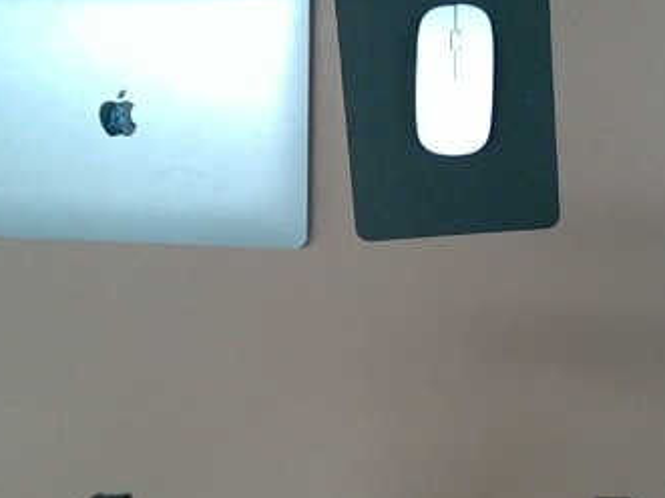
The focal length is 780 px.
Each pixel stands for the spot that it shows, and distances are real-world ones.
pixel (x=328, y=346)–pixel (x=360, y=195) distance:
129 mm
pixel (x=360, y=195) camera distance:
628 mm
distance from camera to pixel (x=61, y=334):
683 mm
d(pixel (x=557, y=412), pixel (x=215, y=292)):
303 mm
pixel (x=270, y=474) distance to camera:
683 mm
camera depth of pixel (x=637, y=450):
637 mm
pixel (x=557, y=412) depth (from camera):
641 mm
